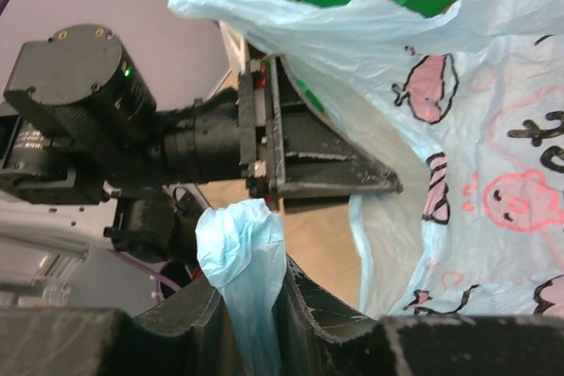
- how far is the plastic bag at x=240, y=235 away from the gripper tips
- ~0.050 meters
